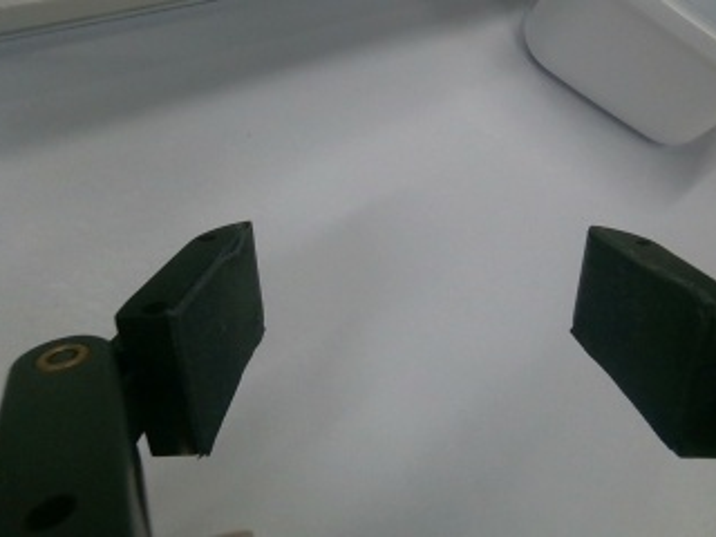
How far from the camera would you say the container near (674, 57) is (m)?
Roughly 0.231 meters.

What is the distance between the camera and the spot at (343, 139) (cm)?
It's 20.2 centimeters away.

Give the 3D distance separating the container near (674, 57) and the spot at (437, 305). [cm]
It's about 18.1 centimeters.

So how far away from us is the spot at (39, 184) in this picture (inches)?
6.3 inches from the camera.

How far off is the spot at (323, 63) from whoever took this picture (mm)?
The depth is 215 millimeters.

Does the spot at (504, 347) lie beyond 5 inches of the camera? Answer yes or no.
Yes

